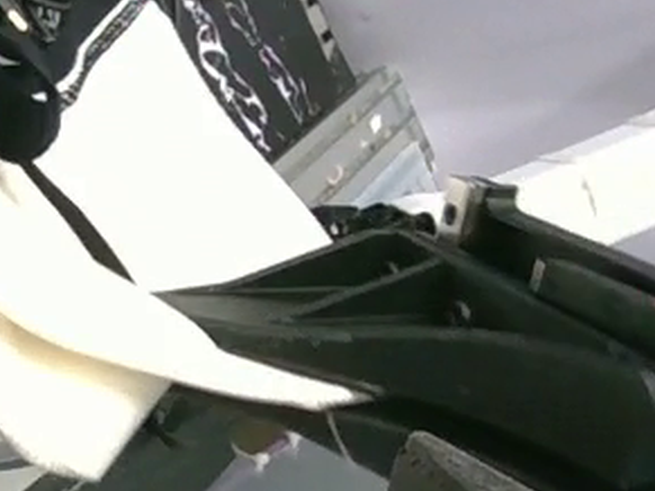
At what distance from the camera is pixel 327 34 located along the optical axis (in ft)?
2.554

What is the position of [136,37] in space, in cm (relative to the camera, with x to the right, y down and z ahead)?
(-5.0, -5.4, 25.3)

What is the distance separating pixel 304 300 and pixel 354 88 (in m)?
0.545

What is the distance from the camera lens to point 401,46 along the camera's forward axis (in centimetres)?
79.6

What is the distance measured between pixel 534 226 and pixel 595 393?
6.6 cm

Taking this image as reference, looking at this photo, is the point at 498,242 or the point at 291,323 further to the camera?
the point at 498,242

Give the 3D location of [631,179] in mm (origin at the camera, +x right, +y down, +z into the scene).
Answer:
(143, -31, 515)

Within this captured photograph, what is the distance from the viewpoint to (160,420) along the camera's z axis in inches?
21.62

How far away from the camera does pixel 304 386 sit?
0.224m

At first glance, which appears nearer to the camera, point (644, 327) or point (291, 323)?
point (644, 327)

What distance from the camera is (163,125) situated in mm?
255

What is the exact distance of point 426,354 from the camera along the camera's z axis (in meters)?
0.218

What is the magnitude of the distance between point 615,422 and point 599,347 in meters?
0.017

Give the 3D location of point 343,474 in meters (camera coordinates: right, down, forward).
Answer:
(0.010, 0.160, 0.688)

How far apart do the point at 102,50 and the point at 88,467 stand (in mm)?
104

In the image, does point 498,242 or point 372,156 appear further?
point 372,156

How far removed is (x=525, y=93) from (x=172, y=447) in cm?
39.3

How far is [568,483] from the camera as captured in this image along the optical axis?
20.7cm

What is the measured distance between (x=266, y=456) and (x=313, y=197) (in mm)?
190

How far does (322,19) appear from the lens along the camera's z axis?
0.776 metres

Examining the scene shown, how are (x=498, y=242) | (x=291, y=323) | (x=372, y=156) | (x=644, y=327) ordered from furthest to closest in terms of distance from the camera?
(x=372, y=156) → (x=498, y=242) → (x=291, y=323) → (x=644, y=327)

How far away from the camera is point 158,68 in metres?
0.257

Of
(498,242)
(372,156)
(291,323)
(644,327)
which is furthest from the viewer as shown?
(372,156)
